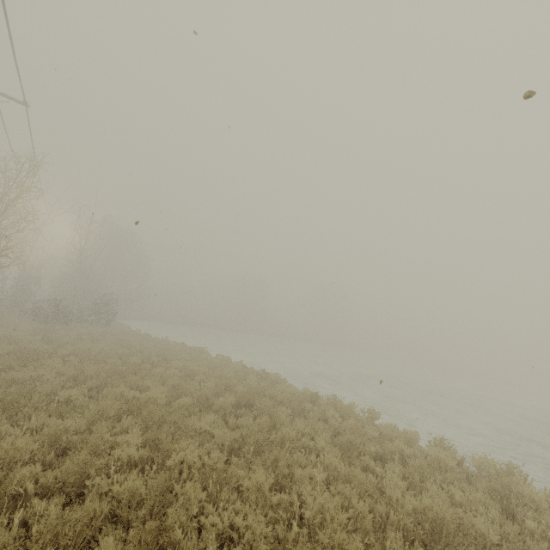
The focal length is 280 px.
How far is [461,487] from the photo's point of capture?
18.9ft

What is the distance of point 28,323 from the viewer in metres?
20.8

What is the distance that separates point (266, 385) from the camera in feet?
34.7

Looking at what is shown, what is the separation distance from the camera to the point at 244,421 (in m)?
7.30

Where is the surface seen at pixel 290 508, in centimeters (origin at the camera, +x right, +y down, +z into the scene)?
(26, 378, 446)

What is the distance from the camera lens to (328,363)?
28.5m

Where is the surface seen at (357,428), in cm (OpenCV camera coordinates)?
(220, 411, 736)

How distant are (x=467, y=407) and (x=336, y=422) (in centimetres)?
1206

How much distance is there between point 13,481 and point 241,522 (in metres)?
3.19

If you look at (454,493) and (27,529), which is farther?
(454,493)

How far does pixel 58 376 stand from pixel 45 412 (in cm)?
368

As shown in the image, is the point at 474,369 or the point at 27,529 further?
the point at 474,369

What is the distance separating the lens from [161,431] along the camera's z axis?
5484mm

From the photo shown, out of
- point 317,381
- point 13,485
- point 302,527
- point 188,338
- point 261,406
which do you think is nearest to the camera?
point 13,485

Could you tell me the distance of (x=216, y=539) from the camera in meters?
3.68

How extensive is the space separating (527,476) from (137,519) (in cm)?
757

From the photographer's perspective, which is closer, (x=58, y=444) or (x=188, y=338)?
(x=58, y=444)

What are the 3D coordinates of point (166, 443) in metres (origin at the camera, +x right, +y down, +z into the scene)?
(-2.01, 3.12, 5.09)

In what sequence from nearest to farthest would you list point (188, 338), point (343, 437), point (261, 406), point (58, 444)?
point (58, 444) < point (343, 437) < point (261, 406) < point (188, 338)

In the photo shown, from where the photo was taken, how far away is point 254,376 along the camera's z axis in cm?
1339
